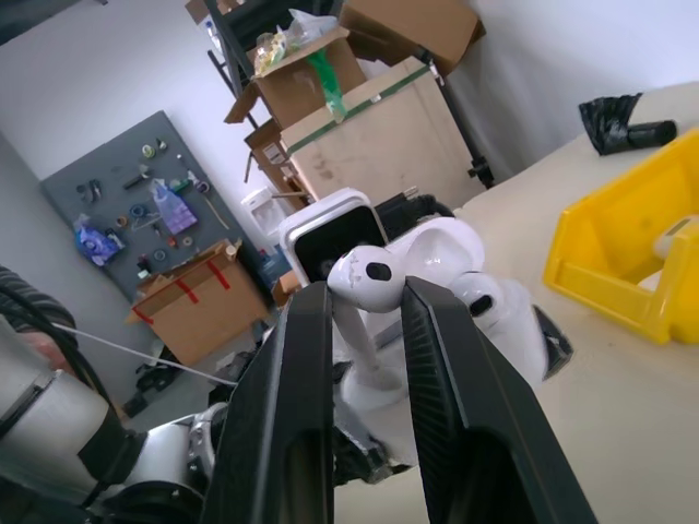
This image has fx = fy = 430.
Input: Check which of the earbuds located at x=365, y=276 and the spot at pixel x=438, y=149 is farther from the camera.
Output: the spot at pixel x=438, y=149
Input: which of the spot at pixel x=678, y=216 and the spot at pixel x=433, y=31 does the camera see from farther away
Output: the spot at pixel x=433, y=31
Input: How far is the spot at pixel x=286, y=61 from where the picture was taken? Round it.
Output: about 90 cm
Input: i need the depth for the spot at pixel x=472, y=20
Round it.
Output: about 101 cm
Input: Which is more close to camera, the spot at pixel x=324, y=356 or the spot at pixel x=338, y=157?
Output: the spot at pixel x=324, y=356
